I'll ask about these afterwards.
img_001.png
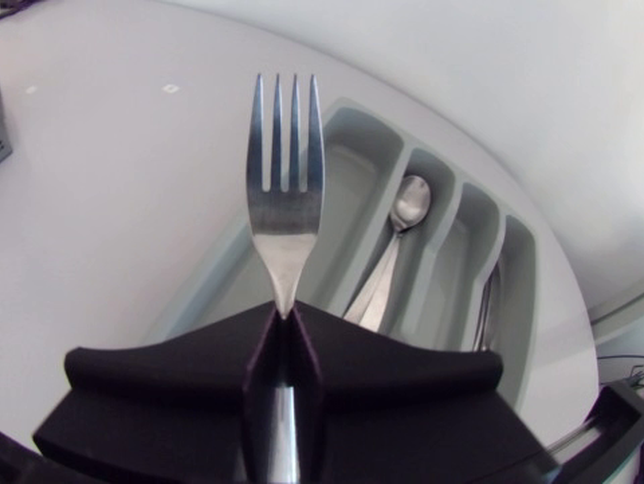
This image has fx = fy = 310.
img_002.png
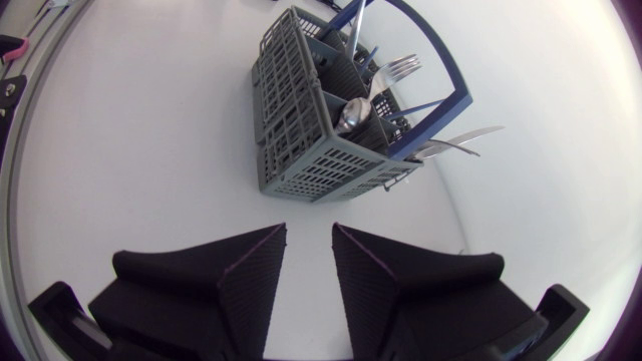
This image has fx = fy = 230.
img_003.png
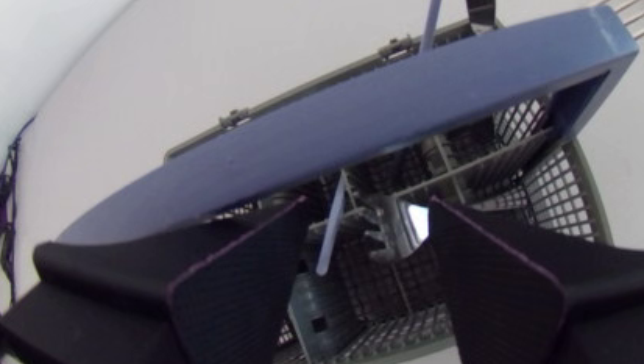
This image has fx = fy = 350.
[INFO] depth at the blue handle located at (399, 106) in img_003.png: 6.5 cm.
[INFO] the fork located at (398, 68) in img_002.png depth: 21.0 cm.
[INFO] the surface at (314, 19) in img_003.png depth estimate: 33.9 cm.
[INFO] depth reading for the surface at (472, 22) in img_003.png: 15.7 cm.
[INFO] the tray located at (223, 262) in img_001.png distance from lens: 19.5 cm.
